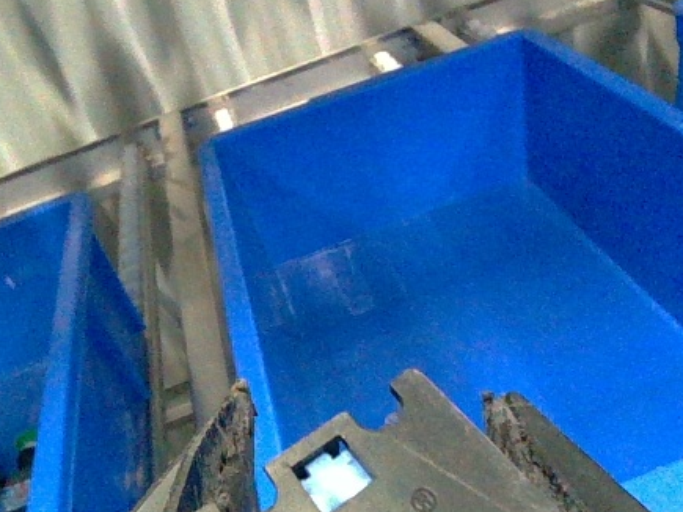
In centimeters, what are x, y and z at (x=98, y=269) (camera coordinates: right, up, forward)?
(-22.7, -1.3, 57.7)

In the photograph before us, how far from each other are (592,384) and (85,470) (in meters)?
0.382

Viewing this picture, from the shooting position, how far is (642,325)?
534 mm

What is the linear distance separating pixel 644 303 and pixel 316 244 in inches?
13.41

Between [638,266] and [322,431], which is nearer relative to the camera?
[322,431]

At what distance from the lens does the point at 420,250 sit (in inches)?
27.16

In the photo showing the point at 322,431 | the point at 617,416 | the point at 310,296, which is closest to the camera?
the point at 322,431

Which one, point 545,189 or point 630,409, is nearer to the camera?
point 630,409

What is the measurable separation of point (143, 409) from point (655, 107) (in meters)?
0.516

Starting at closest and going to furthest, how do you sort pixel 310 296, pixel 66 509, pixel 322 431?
pixel 322 431
pixel 66 509
pixel 310 296

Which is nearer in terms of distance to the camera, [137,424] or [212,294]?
[137,424]

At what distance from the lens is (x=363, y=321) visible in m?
0.626

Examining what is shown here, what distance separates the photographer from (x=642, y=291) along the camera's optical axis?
1.852 ft

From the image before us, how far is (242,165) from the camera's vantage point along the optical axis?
2.112 feet

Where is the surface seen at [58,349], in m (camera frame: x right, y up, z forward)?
(-0.199, -0.066, 0.432)

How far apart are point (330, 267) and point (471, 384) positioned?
23.2 cm

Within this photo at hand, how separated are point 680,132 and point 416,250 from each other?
300mm

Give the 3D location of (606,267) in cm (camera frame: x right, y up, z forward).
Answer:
(25.2, -1.1, 59.7)

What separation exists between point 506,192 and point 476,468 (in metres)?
0.687

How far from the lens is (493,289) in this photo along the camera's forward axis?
0.614 meters

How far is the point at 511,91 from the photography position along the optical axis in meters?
0.670

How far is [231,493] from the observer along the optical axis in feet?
0.234

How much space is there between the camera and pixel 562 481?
0.071 metres
